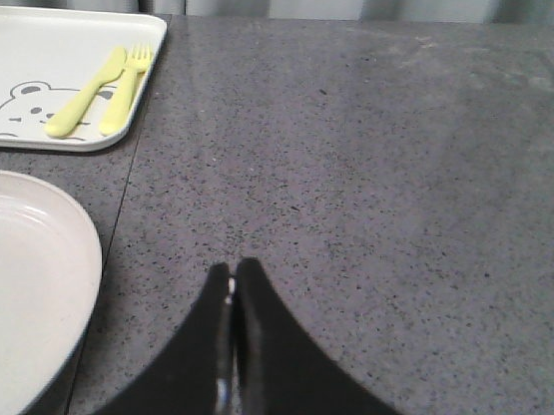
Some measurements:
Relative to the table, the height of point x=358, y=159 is 0 millimetres.
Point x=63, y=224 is 15 millimetres above the table.
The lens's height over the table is 240 millimetres.
